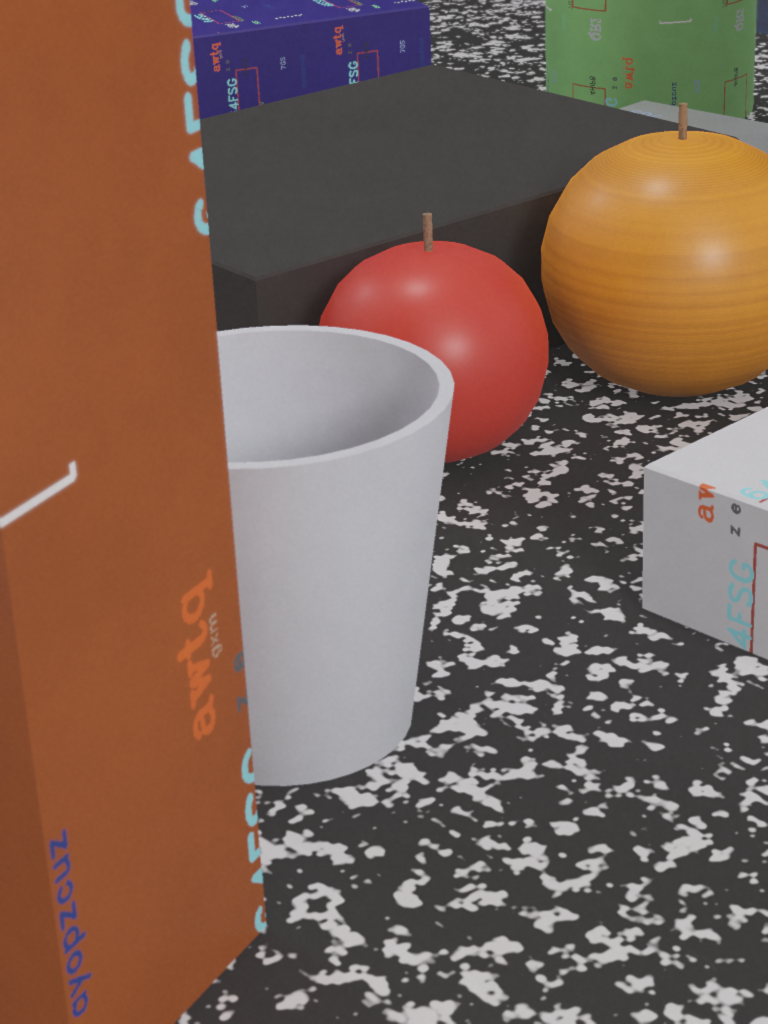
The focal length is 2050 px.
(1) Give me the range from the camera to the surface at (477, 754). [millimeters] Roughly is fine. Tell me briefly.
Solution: 439 millimeters, roughly.
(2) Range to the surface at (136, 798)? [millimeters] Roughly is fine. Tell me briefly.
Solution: Estimated at 338 millimeters.
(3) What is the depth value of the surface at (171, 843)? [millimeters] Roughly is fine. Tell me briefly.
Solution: 351 millimeters.
